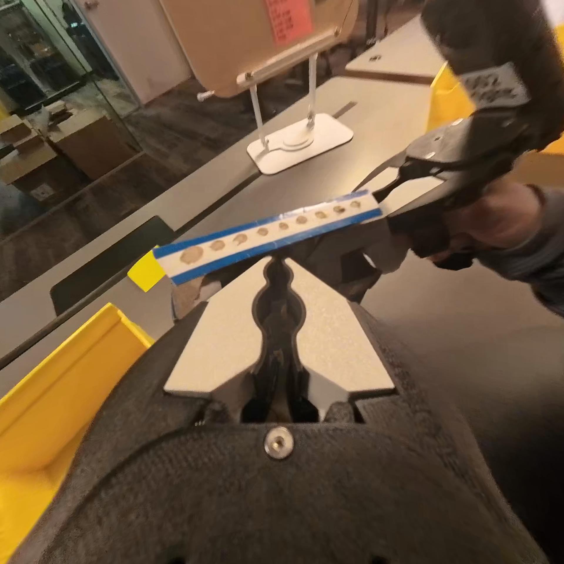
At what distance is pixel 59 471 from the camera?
28.3 centimetres

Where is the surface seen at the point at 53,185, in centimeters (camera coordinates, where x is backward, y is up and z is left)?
(-224.5, 91.6, 216.4)

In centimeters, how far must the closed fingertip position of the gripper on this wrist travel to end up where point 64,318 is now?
47.7

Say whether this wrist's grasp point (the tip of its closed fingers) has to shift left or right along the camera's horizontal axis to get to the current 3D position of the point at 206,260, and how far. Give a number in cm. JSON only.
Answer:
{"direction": "left", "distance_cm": 3.9}

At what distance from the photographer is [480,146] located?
5.78 inches

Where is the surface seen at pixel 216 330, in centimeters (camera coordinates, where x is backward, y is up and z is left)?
(-8.2, -1.7, 2.3)

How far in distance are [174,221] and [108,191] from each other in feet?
7.180

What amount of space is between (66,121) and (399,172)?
10.553ft

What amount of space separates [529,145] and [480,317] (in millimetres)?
202

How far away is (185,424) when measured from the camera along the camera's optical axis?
0.186 feet

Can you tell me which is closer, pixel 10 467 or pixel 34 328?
pixel 10 467

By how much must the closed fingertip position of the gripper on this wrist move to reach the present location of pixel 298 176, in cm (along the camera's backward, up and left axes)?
(-34.7, 20.8, -3.4)

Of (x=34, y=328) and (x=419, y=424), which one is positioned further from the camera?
(x=34, y=328)

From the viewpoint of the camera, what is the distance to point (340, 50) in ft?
8.433

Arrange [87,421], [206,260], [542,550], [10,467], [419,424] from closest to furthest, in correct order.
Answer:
[419,424]
[206,260]
[542,550]
[10,467]
[87,421]

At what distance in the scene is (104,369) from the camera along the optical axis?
0.972 feet

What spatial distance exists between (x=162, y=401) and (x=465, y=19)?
22.0 centimetres

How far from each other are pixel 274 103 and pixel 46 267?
7.876 ft

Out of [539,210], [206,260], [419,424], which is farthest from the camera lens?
[539,210]

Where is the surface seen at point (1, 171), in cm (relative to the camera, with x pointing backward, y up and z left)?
(-199.7, 93.4, 236.9)

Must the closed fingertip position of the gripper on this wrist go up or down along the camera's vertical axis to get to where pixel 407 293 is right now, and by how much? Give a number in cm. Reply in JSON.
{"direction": "down", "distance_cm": 3.0}

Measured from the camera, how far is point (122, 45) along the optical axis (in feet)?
9.179

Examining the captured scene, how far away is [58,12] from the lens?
332.2 cm

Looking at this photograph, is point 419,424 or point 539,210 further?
point 539,210

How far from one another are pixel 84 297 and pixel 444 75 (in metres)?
0.753

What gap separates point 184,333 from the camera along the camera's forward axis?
0.267 ft

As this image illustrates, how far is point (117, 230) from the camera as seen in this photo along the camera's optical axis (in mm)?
534
